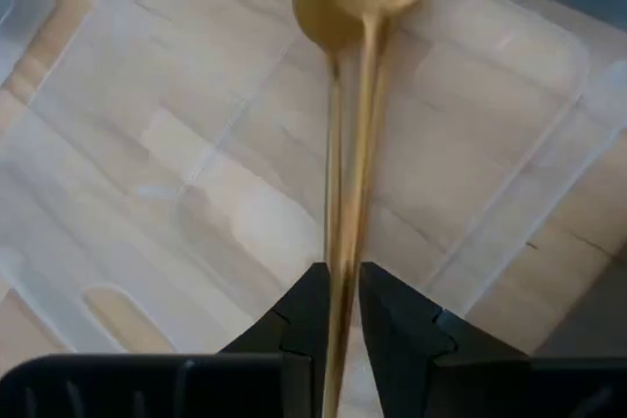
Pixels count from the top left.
Input: The gold spoon @ (x=330, y=27) within 22 cm of the fingers' ends? (Y/N)
Output: Y
